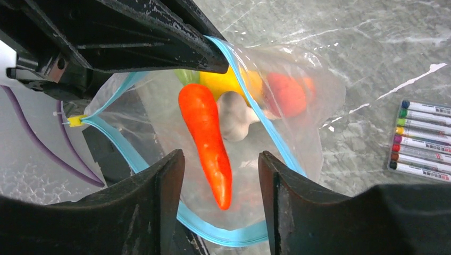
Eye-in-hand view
Input: Quick one: fingertip distance to the yellow pepper? (in millimeters) Format: JSON
Output: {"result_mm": 105}
Input: How far apart are the fingertips and the carrot at (198, 106)? (in millimeters) Format: JSON
Output: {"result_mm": 88}
